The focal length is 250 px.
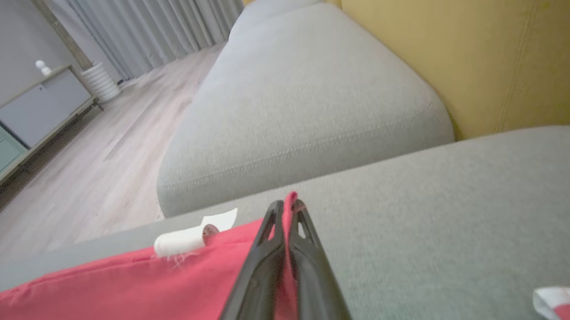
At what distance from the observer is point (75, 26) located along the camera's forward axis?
2914 millimetres

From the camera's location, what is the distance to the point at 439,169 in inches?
9.84

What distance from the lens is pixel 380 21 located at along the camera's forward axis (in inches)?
27.55

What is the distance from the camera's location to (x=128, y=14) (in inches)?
121.40

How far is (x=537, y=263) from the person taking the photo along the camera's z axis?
150mm

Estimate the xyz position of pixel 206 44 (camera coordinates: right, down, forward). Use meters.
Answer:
(-1.006, -1.468, 3.305)

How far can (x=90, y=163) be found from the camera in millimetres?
1601

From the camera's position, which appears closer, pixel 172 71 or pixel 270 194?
pixel 270 194

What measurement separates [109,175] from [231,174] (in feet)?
4.271

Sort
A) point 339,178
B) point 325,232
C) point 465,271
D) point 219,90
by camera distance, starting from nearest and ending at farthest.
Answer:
point 465,271 < point 325,232 < point 339,178 < point 219,90

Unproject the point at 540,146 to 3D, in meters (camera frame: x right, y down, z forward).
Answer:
(0.255, -0.014, 0.241)

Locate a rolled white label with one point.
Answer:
(183, 241)

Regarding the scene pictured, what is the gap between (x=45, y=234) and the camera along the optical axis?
1.108 metres

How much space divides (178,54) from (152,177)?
272.4 centimetres

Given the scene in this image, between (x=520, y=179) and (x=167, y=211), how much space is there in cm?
50.7

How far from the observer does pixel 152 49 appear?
3.320m

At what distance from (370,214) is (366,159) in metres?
0.186

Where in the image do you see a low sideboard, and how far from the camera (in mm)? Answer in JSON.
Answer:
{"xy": [12, 117], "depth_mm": 1738}

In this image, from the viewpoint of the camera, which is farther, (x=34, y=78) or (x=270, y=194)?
(x=34, y=78)
